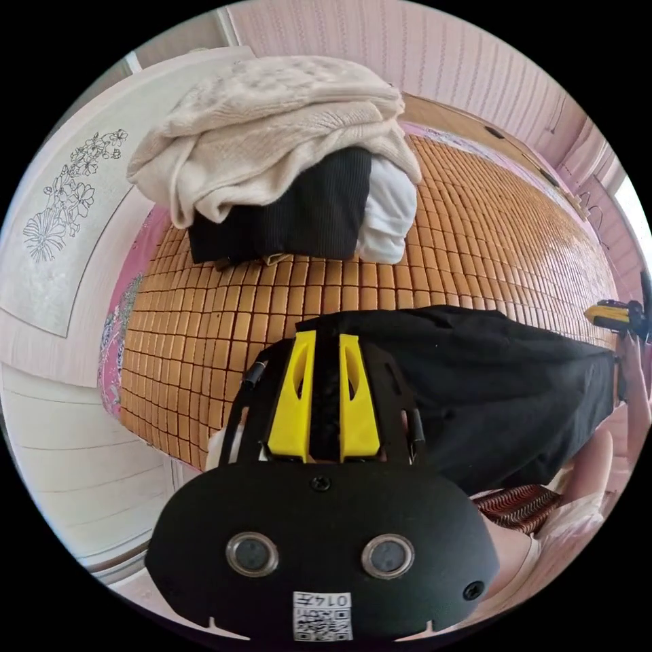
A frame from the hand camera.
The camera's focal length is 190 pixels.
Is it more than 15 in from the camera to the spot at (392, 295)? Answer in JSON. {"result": false}
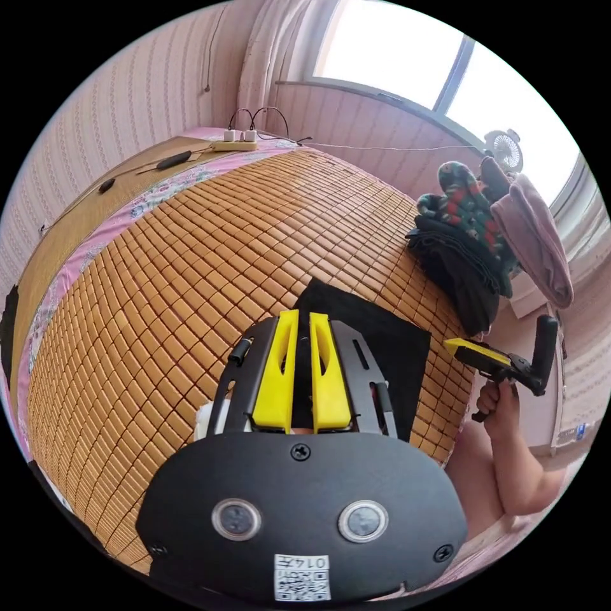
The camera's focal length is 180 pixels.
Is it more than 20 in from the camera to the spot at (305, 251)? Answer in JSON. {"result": false}
